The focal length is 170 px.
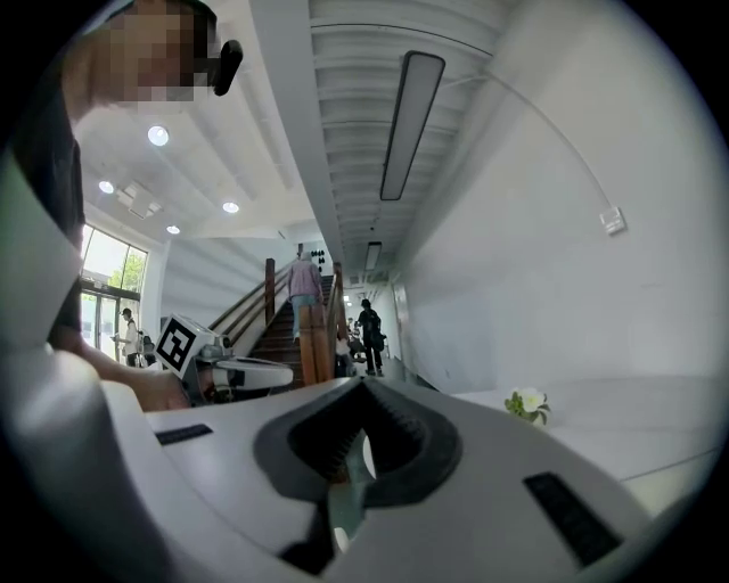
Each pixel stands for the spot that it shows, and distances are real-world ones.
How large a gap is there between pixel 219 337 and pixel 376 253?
8.901 feet

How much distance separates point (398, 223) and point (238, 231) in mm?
4812

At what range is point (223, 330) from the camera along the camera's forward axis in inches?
67.94

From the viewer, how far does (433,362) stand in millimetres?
2218

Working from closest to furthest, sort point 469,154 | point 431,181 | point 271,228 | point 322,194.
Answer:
point 469,154 → point 322,194 → point 431,181 → point 271,228

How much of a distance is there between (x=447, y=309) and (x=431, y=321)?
499mm

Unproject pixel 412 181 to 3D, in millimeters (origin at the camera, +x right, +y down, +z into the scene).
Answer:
(528, -1276, 1730)

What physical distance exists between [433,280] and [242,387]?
217.2 centimetres

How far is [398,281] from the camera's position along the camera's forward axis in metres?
3.76

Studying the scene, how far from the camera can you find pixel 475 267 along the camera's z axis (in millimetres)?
1273

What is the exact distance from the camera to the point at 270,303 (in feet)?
9.75

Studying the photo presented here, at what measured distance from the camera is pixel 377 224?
8.356 ft

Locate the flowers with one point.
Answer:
[525, 404]

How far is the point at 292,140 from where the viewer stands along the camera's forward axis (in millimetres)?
910

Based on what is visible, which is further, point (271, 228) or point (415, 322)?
point (271, 228)

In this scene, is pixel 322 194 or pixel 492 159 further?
pixel 322 194

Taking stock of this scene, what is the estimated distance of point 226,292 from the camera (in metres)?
1.92

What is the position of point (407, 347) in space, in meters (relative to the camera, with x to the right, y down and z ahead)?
(0.852, 1.162, 3.472)
